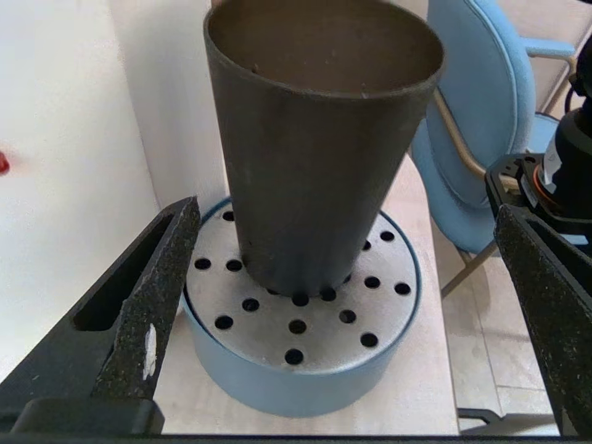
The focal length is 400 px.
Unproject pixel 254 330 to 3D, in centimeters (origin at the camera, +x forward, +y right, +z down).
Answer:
(17.6, -1.8, 4.8)

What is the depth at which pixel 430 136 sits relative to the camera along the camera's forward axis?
3.359 ft

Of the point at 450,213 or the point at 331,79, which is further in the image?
the point at 450,213

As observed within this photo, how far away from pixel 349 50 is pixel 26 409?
0.154 meters

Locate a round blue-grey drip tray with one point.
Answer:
[298, 377]

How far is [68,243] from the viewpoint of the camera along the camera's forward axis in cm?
13.7

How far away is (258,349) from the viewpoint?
170mm

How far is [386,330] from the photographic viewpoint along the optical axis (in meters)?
0.183

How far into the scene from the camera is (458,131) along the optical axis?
2.531ft

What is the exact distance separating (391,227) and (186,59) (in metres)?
0.137

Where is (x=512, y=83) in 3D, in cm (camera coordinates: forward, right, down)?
(57.8, 31.8, -20.3)

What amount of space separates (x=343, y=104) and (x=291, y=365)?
111 millimetres

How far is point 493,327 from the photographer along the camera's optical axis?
1148 mm

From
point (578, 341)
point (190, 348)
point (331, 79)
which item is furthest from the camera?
point (190, 348)

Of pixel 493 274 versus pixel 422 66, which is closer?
pixel 422 66

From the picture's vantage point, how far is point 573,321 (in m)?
0.084

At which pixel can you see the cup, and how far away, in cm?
(320, 148), 11.8 cm

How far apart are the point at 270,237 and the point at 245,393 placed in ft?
0.268

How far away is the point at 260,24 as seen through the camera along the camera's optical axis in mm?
148
